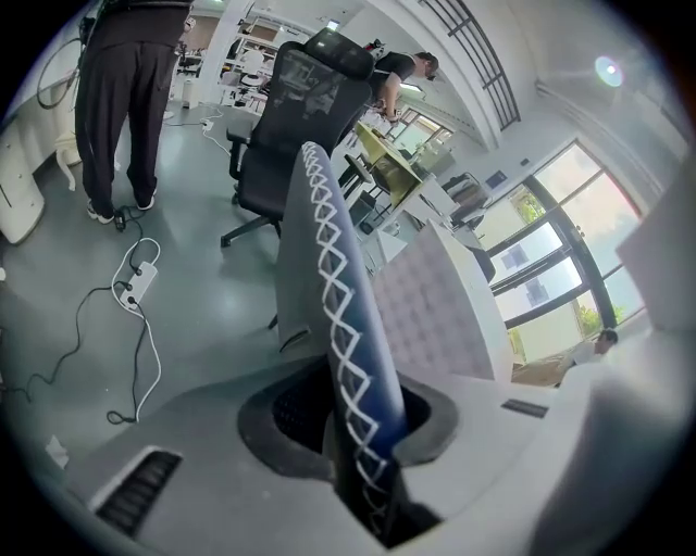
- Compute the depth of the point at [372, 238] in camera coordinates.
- The camera is 101.9 cm from the point at [372, 238].
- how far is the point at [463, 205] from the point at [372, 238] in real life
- roughly 320.7 cm
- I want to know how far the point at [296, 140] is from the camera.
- I'd say 68.0 cm.
